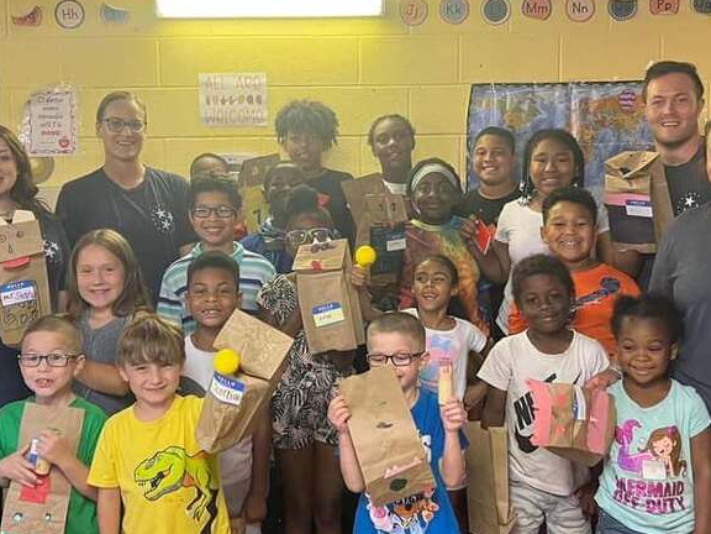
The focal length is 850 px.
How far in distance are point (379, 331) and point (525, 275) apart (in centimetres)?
52

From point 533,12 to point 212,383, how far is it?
81.9 inches

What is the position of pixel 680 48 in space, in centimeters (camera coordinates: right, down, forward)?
(128, -86, 331)

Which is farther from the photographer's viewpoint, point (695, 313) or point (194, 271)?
point (194, 271)

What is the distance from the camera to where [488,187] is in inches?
126

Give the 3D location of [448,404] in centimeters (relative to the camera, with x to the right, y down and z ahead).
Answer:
(22, 32, 200)

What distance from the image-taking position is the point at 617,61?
3.30 metres

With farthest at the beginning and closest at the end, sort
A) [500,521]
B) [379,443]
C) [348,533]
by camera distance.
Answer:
[348,533], [500,521], [379,443]

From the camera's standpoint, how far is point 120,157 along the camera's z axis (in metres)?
3.28

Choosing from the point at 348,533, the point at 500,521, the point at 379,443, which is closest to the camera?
the point at 379,443

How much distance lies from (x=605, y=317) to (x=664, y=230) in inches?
12.2

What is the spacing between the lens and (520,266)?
247 centimetres

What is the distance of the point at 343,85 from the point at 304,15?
31cm

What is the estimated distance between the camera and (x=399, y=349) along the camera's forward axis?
2.11 meters

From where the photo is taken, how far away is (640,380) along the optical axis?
2134 mm

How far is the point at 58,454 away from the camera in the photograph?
6.93 ft

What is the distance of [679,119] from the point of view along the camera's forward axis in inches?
104

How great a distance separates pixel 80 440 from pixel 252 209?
51.7 inches

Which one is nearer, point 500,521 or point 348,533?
point 500,521

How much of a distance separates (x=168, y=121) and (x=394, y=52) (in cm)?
93

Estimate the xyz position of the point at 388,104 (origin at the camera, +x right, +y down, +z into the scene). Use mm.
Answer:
(129, -640, 3326)

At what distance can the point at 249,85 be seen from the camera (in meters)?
3.31
